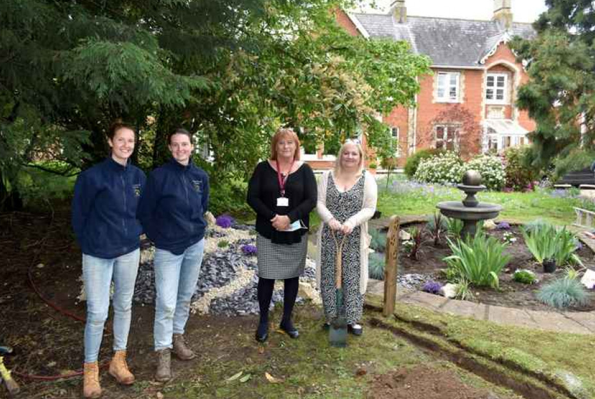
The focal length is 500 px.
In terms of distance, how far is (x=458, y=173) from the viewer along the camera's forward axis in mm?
17544

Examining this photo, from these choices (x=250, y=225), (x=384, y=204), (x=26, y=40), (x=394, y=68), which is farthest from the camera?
(x=384, y=204)

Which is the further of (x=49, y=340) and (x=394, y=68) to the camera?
(x=394, y=68)

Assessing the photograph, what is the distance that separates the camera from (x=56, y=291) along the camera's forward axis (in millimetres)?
5479

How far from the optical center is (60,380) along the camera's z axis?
11.7 feet

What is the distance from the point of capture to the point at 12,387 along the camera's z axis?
342 centimetres

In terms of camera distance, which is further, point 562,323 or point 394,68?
point 394,68

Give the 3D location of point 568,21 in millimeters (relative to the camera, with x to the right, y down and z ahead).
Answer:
(8260, -5433, 15205)

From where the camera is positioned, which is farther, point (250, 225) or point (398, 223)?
point (250, 225)

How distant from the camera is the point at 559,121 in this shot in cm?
1312

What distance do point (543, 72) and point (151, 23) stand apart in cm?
1161

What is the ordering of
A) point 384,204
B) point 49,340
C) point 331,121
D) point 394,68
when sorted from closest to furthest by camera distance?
point 49,340 < point 331,121 < point 394,68 < point 384,204

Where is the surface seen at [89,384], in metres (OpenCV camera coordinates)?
(-1.36, 1.22, 3.35)

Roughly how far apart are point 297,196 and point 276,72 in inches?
92.8

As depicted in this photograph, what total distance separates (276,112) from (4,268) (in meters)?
3.95

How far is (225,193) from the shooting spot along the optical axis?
10168 millimetres

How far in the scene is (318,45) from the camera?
25.2 feet

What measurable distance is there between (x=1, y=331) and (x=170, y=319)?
1.94m

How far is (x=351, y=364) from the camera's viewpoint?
148 inches

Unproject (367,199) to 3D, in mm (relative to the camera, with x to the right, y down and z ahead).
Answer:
(568, 2, 4110)

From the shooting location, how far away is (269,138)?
8.46 metres

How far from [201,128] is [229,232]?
2023 millimetres

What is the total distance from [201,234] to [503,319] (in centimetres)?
283
